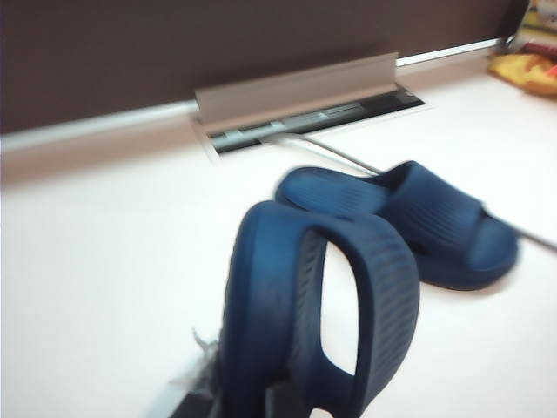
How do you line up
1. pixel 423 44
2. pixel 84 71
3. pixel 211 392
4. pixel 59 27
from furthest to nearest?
pixel 423 44 > pixel 84 71 > pixel 59 27 > pixel 211 392

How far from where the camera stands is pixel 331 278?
425 millimetres

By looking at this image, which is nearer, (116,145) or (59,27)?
(59,27)

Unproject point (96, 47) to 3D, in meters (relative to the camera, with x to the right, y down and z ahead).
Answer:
(-0.249, -0.213, 0.521)

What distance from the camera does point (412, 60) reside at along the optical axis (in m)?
0.760

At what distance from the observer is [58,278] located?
42.2 cm

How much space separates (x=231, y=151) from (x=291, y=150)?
0.090m

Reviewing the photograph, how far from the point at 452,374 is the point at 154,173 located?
439mm

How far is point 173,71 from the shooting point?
586mm

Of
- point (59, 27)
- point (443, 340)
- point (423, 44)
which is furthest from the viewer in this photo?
point (423, 44)

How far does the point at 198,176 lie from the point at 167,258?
0.151m

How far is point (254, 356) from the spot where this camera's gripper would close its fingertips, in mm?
3

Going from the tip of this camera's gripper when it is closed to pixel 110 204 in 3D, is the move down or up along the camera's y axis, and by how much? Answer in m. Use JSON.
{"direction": "up", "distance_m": 0.045}

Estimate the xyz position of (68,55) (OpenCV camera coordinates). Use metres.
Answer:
(-0.282, -0.201, 0.515)

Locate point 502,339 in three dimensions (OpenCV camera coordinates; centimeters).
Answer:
(20.7, 12.4, 38.0)

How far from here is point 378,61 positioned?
692 millimetres

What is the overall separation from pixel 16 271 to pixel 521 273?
1.807 ft

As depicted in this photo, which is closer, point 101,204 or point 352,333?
point 352,333

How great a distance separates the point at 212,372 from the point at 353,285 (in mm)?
347

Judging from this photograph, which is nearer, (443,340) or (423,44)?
(443,340)

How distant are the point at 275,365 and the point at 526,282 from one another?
42.4 centimetres

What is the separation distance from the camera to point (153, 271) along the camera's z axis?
0.430 m

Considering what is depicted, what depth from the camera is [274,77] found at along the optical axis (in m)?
0.643

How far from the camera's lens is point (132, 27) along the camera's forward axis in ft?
1.707

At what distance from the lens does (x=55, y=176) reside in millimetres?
550

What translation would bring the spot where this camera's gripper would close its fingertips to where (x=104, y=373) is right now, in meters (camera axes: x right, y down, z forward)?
(-0.150, 0.105, 0.253)

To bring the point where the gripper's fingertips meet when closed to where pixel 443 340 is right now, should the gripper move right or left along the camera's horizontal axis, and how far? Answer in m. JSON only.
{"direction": "right", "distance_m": 0.159}
